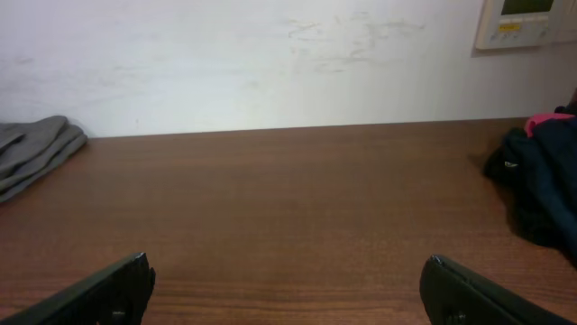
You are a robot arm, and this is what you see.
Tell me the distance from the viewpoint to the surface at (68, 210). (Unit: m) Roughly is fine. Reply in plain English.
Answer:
That's 0.42 meters.
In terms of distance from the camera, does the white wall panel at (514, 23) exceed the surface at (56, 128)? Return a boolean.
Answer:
false
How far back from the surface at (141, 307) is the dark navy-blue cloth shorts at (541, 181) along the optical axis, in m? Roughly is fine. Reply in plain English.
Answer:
Just about 0.26 meters.
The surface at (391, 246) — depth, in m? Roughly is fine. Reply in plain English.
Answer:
That's 0.32 meters.
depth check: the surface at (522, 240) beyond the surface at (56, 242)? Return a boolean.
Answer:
false
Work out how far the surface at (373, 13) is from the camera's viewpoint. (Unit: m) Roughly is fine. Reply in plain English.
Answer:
Its depth is about 0.52 meters.
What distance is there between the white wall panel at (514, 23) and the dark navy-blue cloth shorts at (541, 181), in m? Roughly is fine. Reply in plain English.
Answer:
About 0.33 meters.
